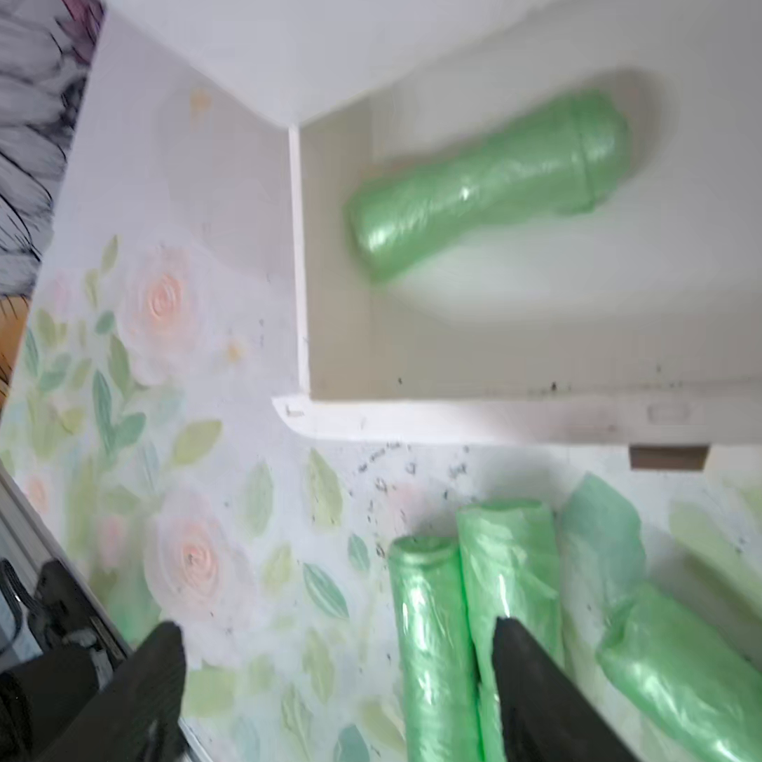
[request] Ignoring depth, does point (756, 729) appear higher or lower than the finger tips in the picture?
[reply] lower
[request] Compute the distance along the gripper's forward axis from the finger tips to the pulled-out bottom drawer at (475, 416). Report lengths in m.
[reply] 0.067 metres
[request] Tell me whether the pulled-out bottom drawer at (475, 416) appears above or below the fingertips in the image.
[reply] above
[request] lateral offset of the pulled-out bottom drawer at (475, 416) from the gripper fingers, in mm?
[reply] right: 44 millimetres
